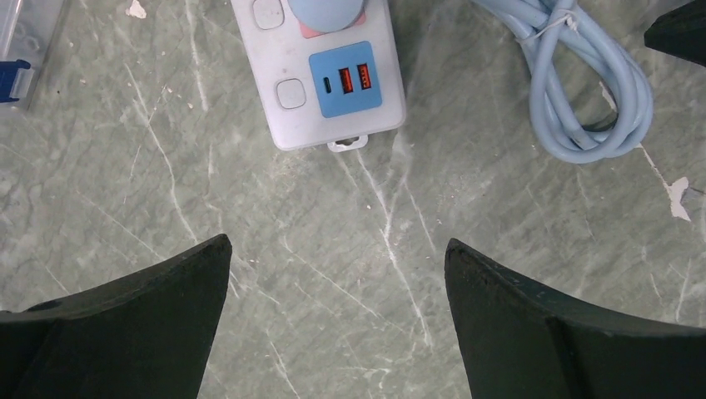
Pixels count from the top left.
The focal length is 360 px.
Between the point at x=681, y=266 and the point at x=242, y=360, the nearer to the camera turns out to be the point at x=681, y=266.
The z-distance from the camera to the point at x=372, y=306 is 284 mm.
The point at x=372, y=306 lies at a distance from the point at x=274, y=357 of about 105 mm.
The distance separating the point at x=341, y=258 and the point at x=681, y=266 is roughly 237 mm.
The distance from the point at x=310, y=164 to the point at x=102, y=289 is 166 mm.
